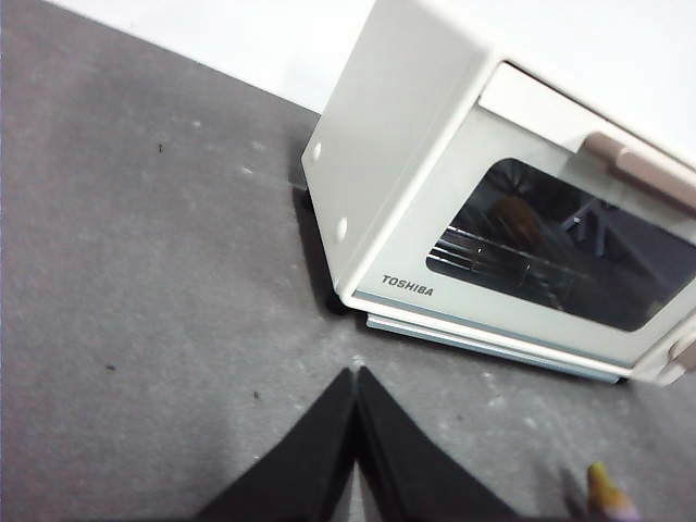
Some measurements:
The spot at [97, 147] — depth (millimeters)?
around 387mm
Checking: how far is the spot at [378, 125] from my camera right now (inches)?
around 13.2in
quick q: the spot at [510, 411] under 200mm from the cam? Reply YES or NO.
NO
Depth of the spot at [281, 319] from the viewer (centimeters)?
around 33.2cm
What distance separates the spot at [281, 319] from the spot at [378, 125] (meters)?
around 0.147m
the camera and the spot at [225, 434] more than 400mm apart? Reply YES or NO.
NO
